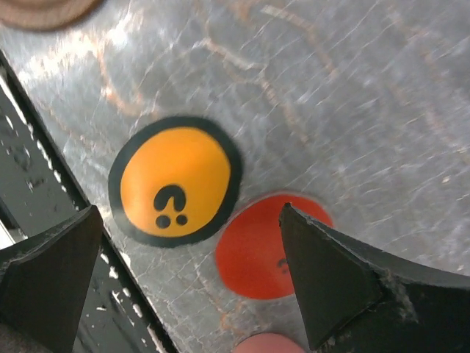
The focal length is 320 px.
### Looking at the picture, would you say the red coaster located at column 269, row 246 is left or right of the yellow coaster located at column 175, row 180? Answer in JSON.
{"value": "right"}

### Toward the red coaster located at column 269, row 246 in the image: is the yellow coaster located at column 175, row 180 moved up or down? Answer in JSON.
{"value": "down"}

